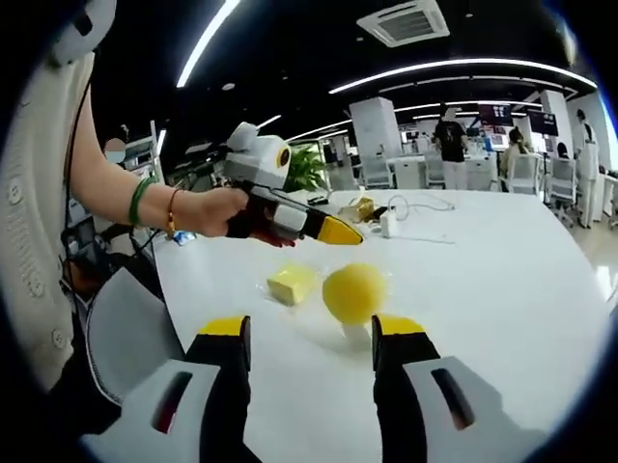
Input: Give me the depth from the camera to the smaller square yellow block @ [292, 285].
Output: 0.373 m.
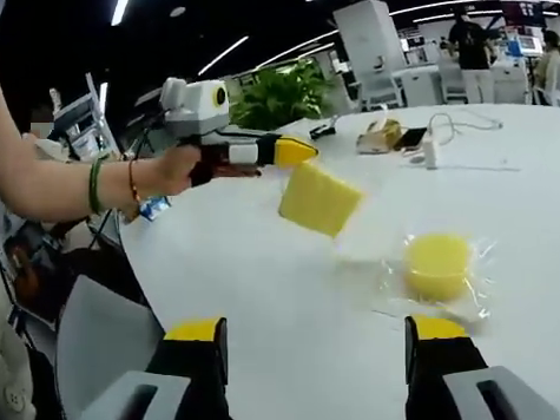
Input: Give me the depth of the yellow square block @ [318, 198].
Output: 0.292 m.
